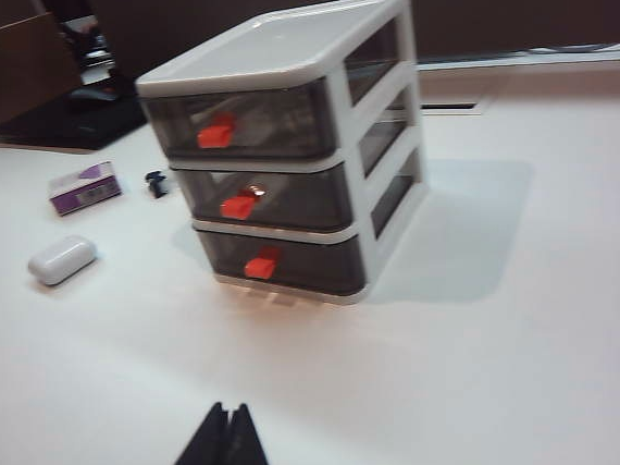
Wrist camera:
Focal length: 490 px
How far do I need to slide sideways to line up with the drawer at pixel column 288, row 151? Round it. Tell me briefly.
Just about 1 cm right.
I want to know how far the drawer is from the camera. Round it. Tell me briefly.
About 28 cm.
